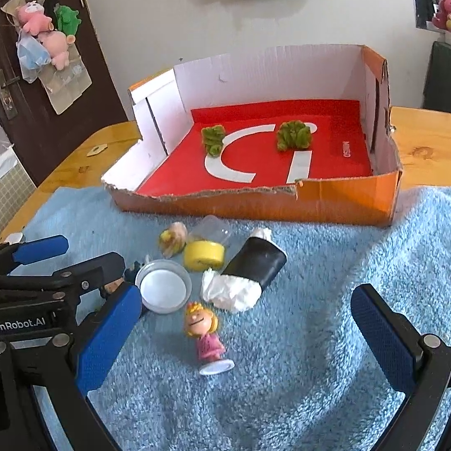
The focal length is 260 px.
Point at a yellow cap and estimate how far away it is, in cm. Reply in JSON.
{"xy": [204, 255], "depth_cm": 17.2}
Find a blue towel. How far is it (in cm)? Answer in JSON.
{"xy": [282, 412], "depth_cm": 10.5}
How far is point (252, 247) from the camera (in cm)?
17.6
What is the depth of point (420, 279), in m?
0.143
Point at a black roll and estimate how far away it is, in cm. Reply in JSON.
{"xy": [259, 261], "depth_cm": 16.8}
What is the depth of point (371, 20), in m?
0.806
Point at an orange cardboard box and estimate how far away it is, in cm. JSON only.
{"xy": [309, 73], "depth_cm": 29.4}
